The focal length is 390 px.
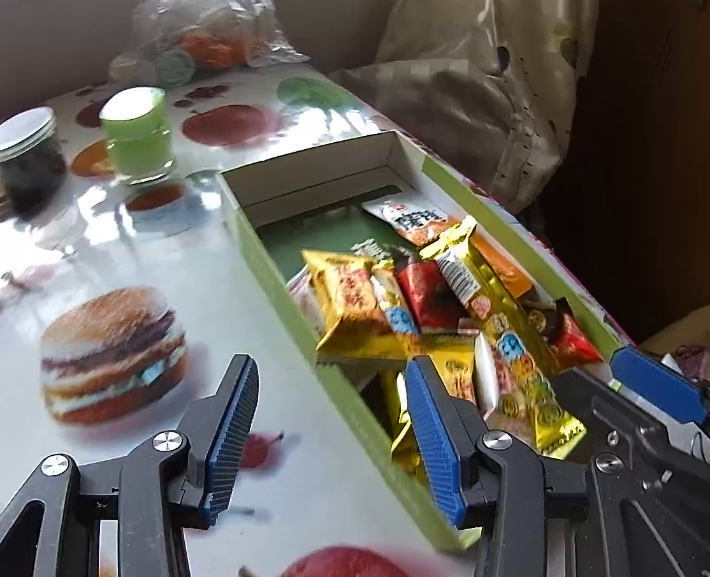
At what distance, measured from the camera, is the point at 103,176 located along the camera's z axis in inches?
10.65

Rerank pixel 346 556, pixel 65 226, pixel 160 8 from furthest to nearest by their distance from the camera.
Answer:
pixel 160 8, pixel 65 226, pixel 346 556

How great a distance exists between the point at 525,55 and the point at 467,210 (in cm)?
41.7

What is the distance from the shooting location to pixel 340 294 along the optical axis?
0.173m

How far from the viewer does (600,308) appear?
256mm

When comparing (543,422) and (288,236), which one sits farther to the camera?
(288,236)

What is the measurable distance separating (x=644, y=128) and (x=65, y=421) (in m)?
0.931

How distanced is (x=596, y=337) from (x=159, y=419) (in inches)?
9.61

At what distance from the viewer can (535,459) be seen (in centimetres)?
7.2

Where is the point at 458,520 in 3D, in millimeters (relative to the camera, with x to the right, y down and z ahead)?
(22, 47, 67)

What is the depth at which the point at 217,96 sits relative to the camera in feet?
1.223

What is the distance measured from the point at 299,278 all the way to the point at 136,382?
0.104 metres

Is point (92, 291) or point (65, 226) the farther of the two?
point (65, 226)

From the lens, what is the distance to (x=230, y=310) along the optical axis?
0.213 m

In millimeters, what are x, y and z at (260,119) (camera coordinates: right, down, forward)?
(-90, -163, 346)

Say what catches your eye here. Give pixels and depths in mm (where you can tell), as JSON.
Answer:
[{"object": "shallow green-walled cardboard box", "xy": [268, 266], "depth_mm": 192}, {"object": "table", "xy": [13, 323], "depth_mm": 176}, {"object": "green jar", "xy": [137, 135], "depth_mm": 238}, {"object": "white lid", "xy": [21, 131], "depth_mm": 209}, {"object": "clear plastic bag", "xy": [204, 11]}]

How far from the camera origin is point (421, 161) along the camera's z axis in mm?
280

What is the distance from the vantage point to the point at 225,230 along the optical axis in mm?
250
